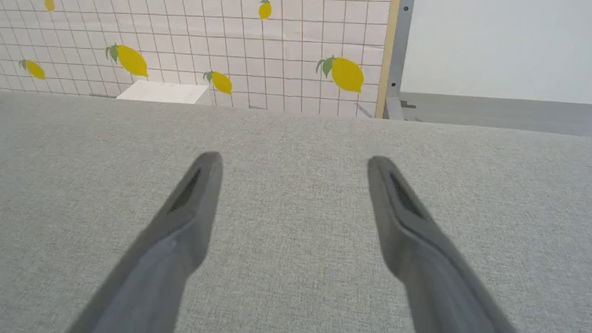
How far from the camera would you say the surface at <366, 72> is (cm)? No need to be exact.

89 centimeters

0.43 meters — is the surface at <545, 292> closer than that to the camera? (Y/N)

Y

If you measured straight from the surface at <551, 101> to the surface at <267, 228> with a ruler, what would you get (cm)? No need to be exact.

107 centimeters

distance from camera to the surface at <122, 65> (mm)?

986 millimeters

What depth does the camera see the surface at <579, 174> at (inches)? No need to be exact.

15 inches

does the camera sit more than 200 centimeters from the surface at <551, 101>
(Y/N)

N

